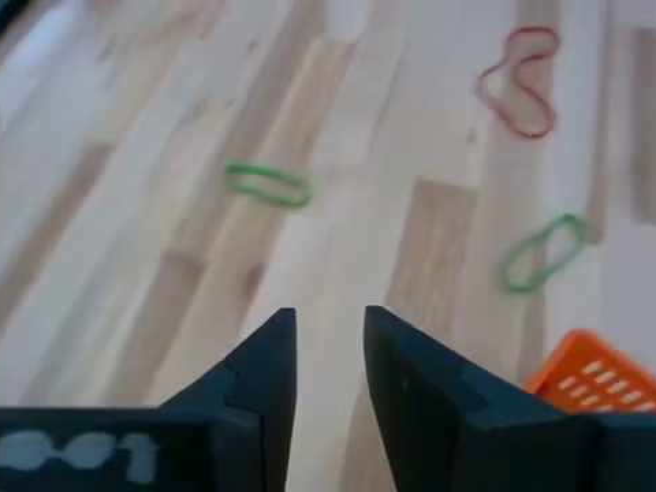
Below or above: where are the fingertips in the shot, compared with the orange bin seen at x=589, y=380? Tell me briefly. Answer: In the shot, the fingertips are above the orange bin seen at x=589, y=380.
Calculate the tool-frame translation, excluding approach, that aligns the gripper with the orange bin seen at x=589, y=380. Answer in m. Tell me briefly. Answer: You'd move 0.149 meters right and 0.092 meters down.
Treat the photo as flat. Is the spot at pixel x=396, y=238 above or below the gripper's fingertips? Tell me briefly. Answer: The spot at pixel x=396, y=238 appears above the gripper's fingertips in the photo.
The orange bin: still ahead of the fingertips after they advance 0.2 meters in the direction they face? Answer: no
